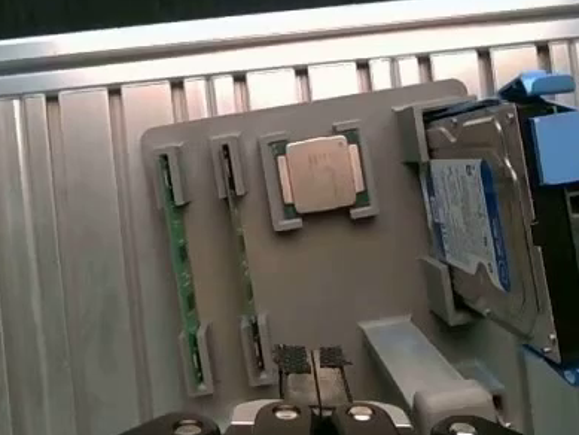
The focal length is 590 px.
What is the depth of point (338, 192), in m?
0.35
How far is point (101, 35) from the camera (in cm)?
37.5
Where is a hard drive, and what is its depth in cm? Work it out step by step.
Pixel: (503, 175)
Edges: (497, 98), (527, 345)
Apparent size = sqrt((527 - 497)^2 + (345 - 98)^2) = 249 px
Actual size: about 10.4 cm
Depth = focal length * actual size / apparent size = 590 * 10.4 / 249 = 24.6 cm
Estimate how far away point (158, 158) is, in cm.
33.9
